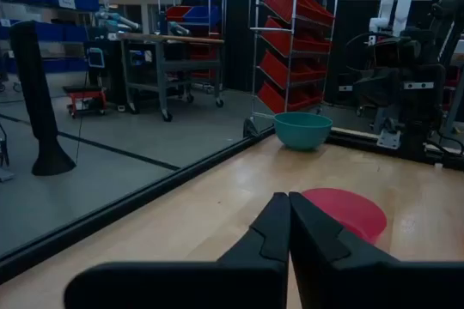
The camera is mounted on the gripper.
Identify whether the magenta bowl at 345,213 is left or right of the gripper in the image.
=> Right
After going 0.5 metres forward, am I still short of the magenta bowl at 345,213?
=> No
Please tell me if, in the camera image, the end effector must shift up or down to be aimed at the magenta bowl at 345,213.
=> Down
